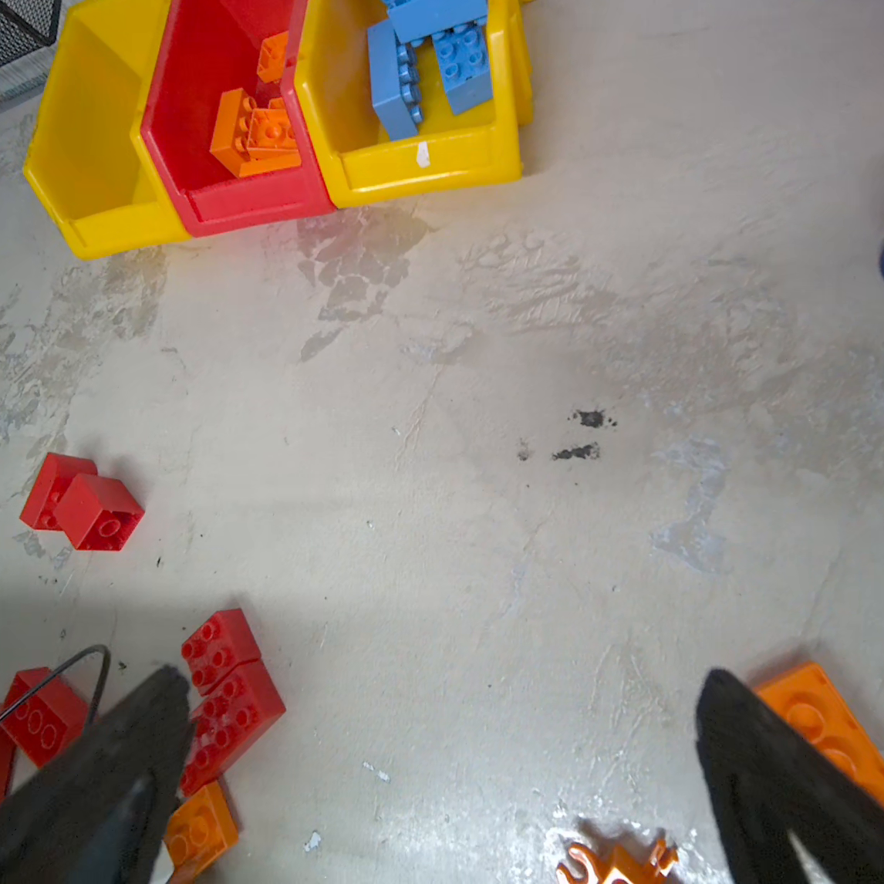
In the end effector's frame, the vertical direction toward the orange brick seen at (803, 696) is down.
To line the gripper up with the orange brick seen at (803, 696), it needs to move 14 cm right.
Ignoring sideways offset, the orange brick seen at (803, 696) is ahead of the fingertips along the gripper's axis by 7 cm.
